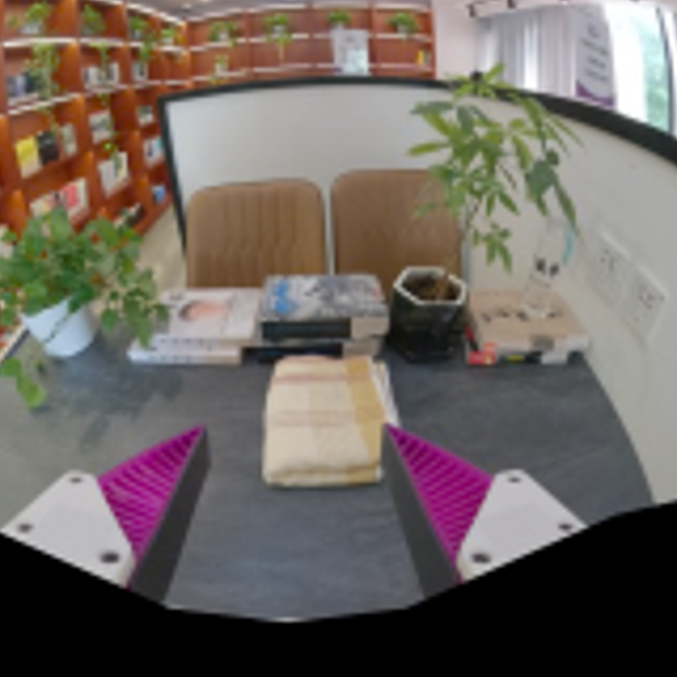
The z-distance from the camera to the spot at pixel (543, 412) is 0.519m.
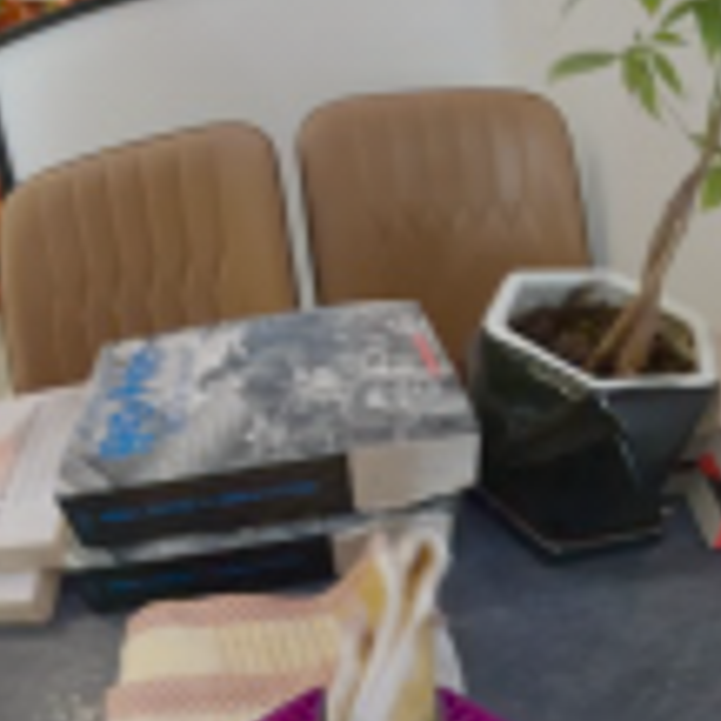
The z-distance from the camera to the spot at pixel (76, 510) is 0.252m.
